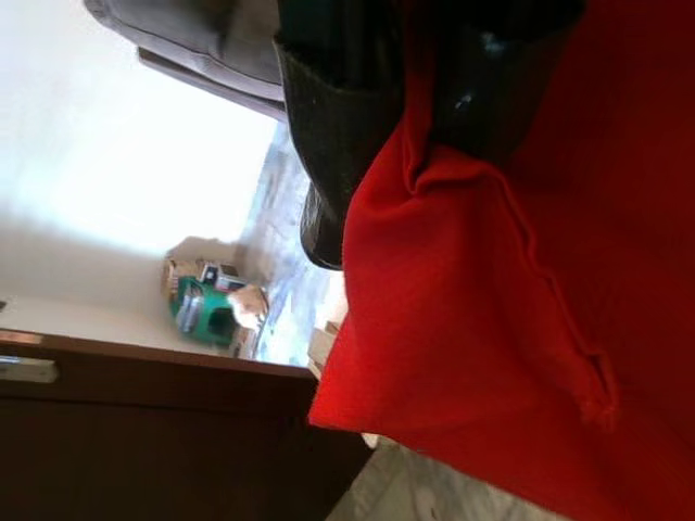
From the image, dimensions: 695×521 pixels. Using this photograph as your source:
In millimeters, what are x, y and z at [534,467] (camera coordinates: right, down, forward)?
(29, 32, 67)

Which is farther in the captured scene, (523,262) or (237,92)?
(237,92)

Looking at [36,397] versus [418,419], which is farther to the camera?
[36,397]

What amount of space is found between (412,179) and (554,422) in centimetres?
4.4

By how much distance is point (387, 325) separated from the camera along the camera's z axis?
0.06 meters

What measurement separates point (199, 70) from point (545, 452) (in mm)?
845

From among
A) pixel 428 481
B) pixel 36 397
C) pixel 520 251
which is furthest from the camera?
pixel 428 481

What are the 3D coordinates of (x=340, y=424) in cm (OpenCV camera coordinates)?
(-0.2, 2.8, 7.4)

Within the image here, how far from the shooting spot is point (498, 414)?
0.07 m

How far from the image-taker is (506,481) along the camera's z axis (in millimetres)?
72

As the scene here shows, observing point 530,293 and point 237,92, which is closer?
point 530,293

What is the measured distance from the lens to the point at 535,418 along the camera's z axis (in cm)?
6.6

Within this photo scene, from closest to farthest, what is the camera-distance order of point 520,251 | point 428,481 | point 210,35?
1. point 520,251
2. point 210,35
3. point 428,481

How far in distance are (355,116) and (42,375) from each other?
1.03m

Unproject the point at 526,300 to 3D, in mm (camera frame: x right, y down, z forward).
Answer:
(24, 5, 59)

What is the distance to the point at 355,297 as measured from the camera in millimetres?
65

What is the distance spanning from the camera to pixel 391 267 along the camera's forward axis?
2.36 inches

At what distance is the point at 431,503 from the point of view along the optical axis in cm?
106.8

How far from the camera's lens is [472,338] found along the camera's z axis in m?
0.06

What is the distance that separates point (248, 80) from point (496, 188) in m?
0.78

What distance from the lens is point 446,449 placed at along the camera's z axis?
72 mm

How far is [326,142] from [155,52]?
866mm
